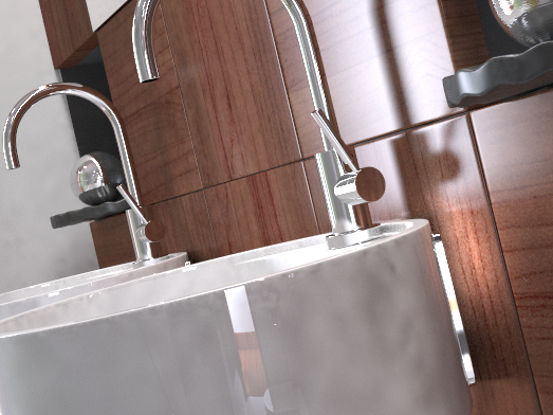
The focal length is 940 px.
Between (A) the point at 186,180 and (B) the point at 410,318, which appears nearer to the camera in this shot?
(B) the point at 410,318

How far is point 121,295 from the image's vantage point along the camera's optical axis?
1027 millimetres

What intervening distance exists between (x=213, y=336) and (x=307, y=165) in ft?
1.50

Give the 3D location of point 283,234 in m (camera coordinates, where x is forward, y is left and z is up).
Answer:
(1.18, -0.01, -0.03)

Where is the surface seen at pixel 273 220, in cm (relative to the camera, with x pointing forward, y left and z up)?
(120, 0, -2)

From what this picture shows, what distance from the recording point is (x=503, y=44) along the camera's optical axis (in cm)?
84

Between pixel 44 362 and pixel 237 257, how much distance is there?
39cm

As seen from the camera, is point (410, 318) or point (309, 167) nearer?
point (410, 318)

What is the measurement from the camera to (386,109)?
0.92m

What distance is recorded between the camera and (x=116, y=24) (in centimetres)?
156

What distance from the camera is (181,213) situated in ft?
4.85

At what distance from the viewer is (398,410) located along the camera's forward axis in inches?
27.8

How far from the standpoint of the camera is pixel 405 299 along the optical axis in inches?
28.8

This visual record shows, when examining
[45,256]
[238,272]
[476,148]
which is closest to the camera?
[476,148]

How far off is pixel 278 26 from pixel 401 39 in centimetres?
24

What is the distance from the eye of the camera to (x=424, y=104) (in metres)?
0.87

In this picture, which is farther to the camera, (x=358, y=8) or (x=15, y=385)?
(x=358, y=8)

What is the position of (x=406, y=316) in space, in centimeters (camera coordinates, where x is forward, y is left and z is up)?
(73, -10, -8)

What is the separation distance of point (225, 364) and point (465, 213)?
295 mm

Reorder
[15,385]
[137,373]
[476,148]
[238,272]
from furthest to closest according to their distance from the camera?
[238,272] > [476,148] > [15,385] > [137,373]

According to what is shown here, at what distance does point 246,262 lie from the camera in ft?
3.46

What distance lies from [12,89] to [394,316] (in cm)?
137

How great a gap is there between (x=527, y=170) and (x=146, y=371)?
34 cm
